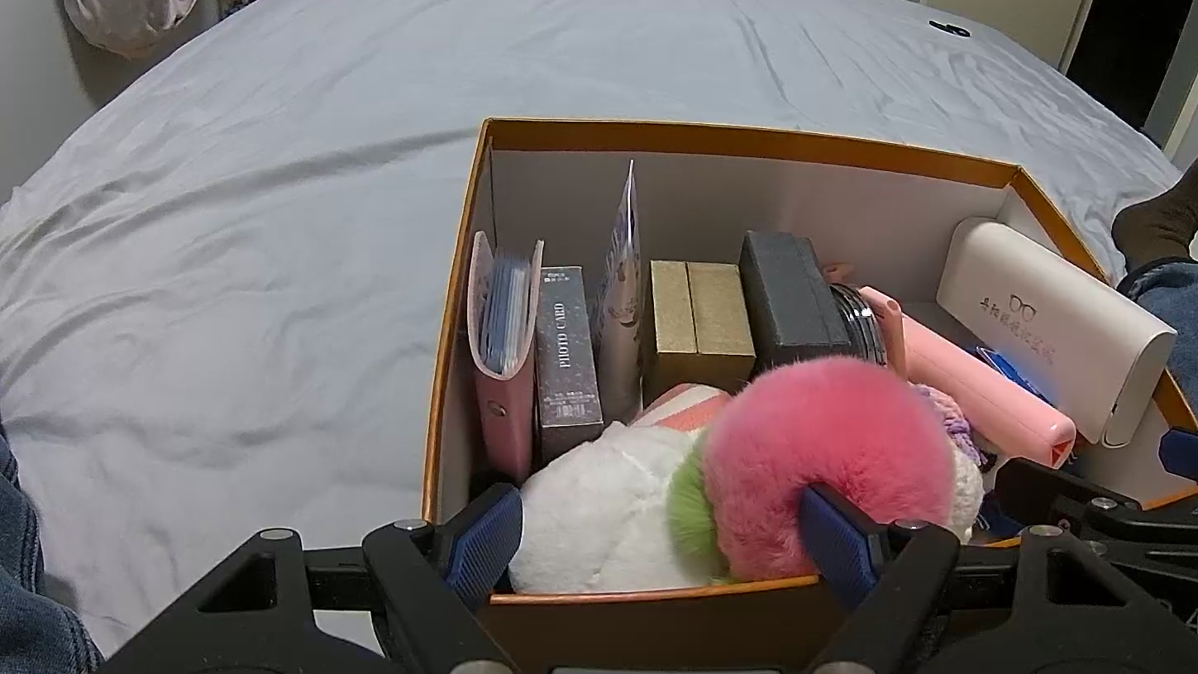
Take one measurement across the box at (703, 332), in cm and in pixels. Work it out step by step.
Physical size ≈ 4.0 cm
Edge pixels: (645, 332), (749, 332)
Size in pixels = 749 - 645 = 104 px
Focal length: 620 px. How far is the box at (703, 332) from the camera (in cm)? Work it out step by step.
Depth = focal length · physical size / size in pixels = 620 · 4.0 / 104 = 23.8 cm
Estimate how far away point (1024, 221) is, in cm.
26.9
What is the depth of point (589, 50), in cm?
52.7
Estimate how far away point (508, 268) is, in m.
0.202
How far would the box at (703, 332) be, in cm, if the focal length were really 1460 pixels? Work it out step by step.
Depth = focal length · physical size / size in pixels = 1460 · 4.0 / 104 = 56.2 cm
